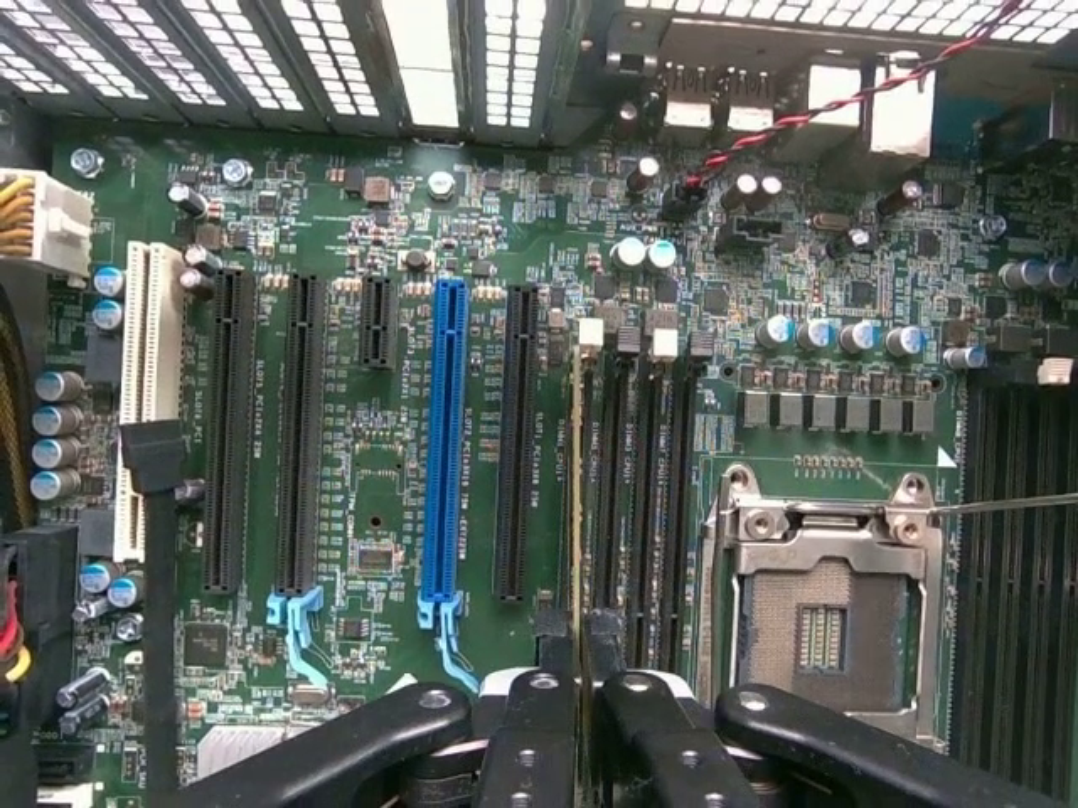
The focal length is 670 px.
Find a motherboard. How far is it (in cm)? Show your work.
Position in the image: (480, 388)
Edges: (66, 464), (960, 490)
Apparent size = sqrt((960 - 66)^2 + (490 - 464)^2) = 894 px
Real size ≈ 26.7 cm
Depth = focal length * real size / apparent size = 670 * 26.7 / 894 = 20.0 cm
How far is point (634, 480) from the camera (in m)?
0.197
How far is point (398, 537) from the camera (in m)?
0.195
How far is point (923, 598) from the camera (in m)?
0.202
